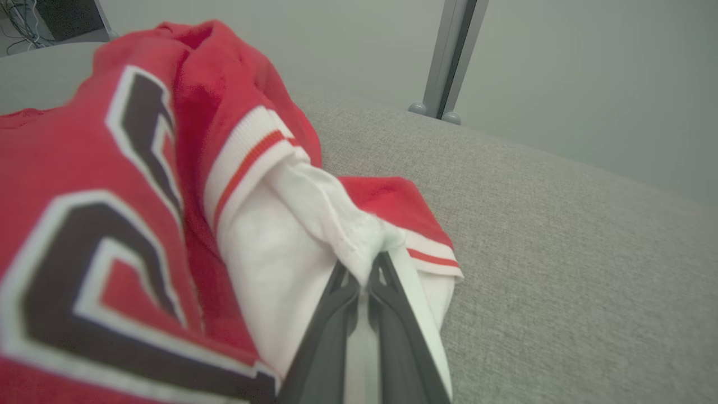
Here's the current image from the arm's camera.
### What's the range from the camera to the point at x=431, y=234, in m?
0.140 metres

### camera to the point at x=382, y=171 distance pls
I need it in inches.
7.5 inches

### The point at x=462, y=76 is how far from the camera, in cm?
50.8 centimetres

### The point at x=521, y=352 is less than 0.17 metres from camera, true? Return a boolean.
true

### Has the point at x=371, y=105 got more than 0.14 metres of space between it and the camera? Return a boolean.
true

